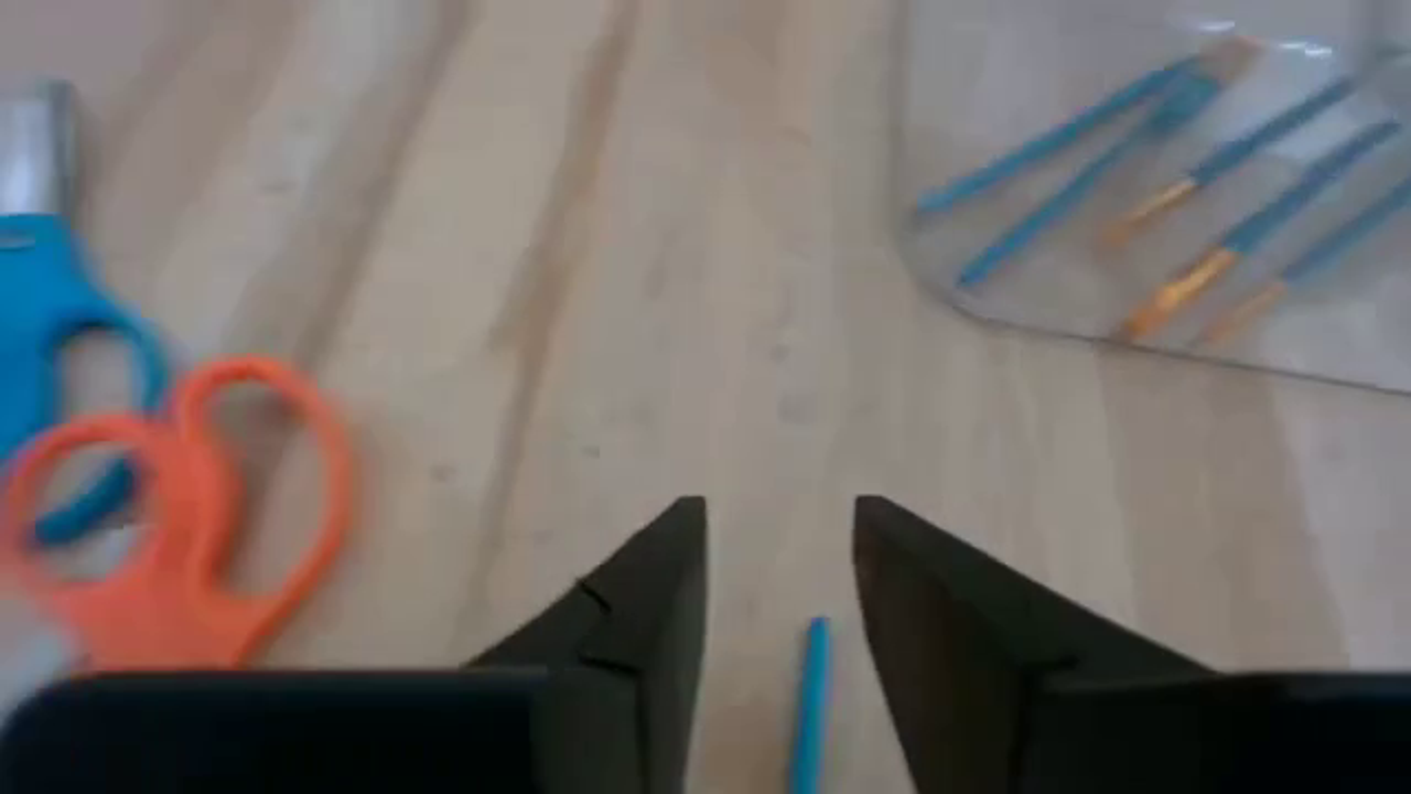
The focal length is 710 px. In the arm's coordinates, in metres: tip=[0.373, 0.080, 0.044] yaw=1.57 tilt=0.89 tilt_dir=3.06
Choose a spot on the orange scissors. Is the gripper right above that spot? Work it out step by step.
Orange scissors: pixel (159, 618)
Spot straight below the gripper: (739, 598)
Gap right in the image ≈ -0.107 m
Gap up in the image ≈ -0.010 m
Image right, in the arm's axes = (cos(yaw), sin(yaw)) = (cos(1.57), sin(1.57)) = (0.001, 1.000)
Image up, in the arm's axes = (-sin(yaw), cos(yaw)) = (-1.000, 0.001)
Move = gap right · image right + gap up · image up = -0.107 · (0.001, 1.000) + (-0.010) · (-1.000, 0.001) = (0.010, -0.107) m
New position = tip + move = (0.373, 0.080) + (0.010, -0.107) = (0.383, -0.027) m
Length of the move = √(0.010² + (-0.107)²) = 0.107 m
Lined up (within 0.02 m)? 0.107 ≥ 0.02, so no
